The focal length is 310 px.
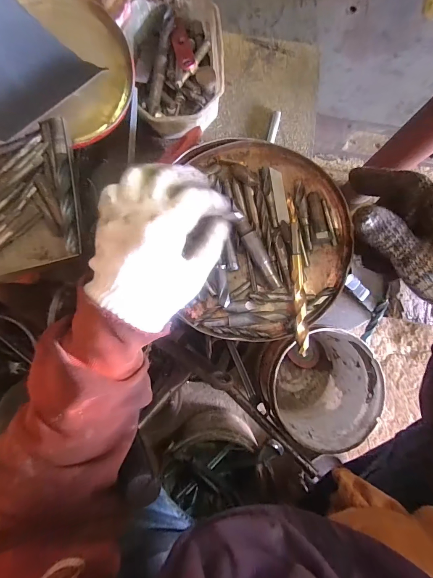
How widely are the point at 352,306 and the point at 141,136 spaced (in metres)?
0.499

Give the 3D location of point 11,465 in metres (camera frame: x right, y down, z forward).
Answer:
(-0.152, 0.128, 0.256)

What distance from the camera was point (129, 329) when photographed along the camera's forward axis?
24.2 centimetres

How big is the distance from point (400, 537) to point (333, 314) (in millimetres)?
409

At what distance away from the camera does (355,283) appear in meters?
0.595

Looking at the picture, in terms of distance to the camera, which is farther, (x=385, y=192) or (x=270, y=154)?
(x=270, y=154)

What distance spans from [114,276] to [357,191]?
242 mm

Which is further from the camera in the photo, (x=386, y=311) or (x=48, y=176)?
(x=386, y=311)

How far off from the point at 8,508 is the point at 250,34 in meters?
0.574

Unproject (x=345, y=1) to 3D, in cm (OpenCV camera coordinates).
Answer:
(16.2, -36.1, 34.3)

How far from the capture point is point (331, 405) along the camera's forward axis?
64.8cm

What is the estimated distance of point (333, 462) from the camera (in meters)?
0.644

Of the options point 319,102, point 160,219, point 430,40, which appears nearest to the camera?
point 160,219

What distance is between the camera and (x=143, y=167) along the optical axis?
261 mm

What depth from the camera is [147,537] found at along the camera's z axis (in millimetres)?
368

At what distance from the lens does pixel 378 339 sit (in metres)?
0.715

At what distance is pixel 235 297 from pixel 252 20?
15.19 inches

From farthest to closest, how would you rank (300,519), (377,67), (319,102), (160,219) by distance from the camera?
(319,102), (377,67), (300,519), (160,219)

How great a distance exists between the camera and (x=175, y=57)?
1.259 ft

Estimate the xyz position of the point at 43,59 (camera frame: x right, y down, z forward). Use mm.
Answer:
(-191, -259, 328)

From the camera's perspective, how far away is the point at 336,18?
1.200 feet

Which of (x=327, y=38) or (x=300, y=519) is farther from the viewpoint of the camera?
(x=327, y=38)

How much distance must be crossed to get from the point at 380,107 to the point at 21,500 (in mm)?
708
